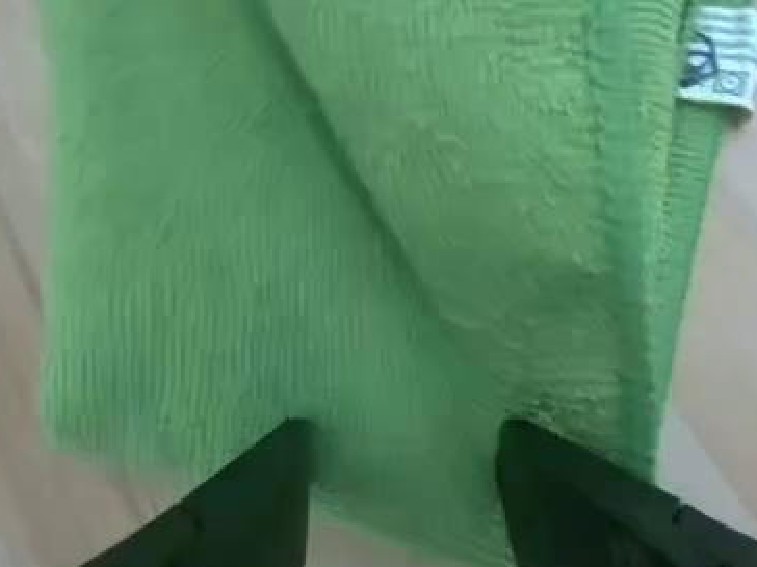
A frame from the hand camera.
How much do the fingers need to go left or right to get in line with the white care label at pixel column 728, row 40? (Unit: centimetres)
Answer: right: 6.7 centimetres
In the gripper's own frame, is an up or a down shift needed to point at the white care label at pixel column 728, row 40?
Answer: up
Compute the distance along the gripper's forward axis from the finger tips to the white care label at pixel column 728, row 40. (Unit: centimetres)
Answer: 4.9 centimetres
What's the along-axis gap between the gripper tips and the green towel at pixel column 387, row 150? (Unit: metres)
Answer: 0.008 metres
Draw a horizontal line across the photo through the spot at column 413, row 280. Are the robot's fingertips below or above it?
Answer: below
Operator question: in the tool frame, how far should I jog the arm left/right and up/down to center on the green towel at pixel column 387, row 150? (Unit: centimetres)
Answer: left: 0.3 centimetres; up: 4.5 centimetres
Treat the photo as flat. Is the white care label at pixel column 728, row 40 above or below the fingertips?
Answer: above
